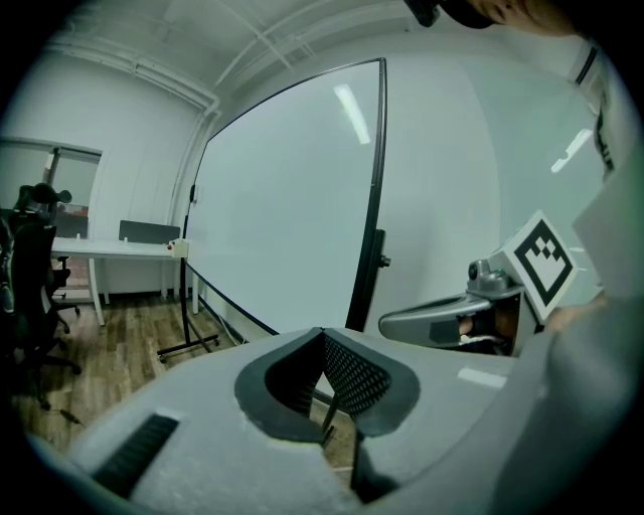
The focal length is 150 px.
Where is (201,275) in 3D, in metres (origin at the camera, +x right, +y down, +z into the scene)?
(-0.638, 0.099, 0.673)

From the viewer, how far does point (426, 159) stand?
61.8cm

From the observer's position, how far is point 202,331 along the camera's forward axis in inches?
49.10

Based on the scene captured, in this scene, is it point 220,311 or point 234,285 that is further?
point 220,311

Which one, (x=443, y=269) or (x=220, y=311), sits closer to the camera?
(x=443, y=269)

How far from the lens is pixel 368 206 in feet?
0.930

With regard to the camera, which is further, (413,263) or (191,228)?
(191,228)

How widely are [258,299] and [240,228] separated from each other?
0.255 m

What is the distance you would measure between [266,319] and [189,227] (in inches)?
35.13

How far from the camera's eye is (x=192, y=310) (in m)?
1.513

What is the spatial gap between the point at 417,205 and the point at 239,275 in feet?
2.708

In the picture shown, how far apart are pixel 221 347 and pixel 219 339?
129 mm

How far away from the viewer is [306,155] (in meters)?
0.375

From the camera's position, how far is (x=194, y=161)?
5.374ft

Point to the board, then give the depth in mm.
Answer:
[283,222], 401 mm

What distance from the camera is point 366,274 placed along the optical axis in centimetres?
27.7

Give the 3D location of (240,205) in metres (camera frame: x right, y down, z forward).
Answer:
(-0.303, -0.188, 0.507)

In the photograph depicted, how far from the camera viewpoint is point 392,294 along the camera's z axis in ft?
2.280
